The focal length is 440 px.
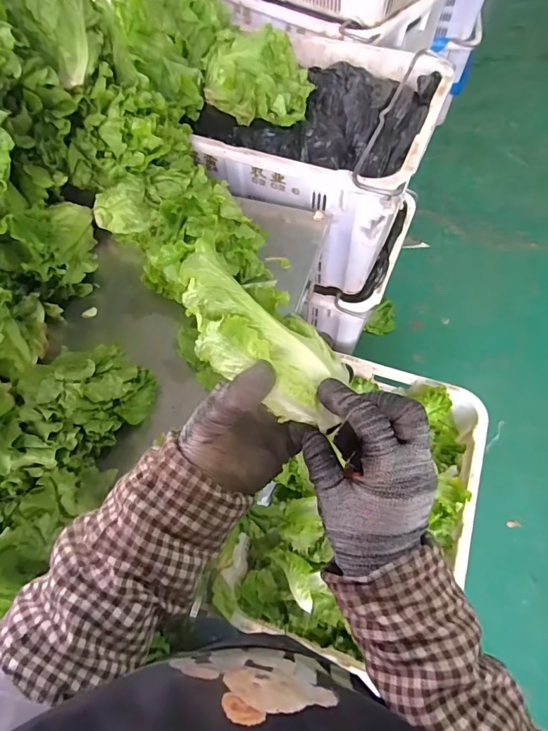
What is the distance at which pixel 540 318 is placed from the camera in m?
1.69

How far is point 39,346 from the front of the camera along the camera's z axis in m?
0.67

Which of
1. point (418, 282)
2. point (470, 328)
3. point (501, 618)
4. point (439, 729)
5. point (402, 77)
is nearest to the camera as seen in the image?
point (439, 729)

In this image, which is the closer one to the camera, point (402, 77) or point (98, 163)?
point (98, 163)

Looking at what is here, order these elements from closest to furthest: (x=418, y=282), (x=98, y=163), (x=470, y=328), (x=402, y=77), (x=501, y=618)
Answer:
1. (x=98, y=163)
2. (x=402, y=77)
3. (x=501, y=618)
4. (x=470, y=328)
5. (x=418, y=282)

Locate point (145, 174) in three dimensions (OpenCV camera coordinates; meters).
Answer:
(-0.222, -0.330, 0.756)

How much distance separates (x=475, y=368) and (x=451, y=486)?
2.187 feet

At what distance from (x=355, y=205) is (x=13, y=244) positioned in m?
0.60

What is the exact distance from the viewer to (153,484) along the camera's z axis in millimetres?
309

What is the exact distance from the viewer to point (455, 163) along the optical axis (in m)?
2.16

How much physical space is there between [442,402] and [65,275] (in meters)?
0.90

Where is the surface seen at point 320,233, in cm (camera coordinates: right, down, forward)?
(8.6, -24.3, 81.4)

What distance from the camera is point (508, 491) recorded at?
1.40m

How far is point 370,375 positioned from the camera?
3.871 feet

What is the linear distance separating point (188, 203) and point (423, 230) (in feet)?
5.07

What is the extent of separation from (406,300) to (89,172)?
134.5 centimetres

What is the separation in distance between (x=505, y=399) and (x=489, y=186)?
1079 mm

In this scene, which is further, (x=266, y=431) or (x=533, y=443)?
(x=533, y=443)

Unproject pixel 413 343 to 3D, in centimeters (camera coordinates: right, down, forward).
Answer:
(54.6, -8.8, 174.8)

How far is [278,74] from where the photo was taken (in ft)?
2.95

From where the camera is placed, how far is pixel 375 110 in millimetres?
933

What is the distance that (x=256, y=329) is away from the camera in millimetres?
314

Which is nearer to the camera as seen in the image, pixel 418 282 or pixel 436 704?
pixel 436 704
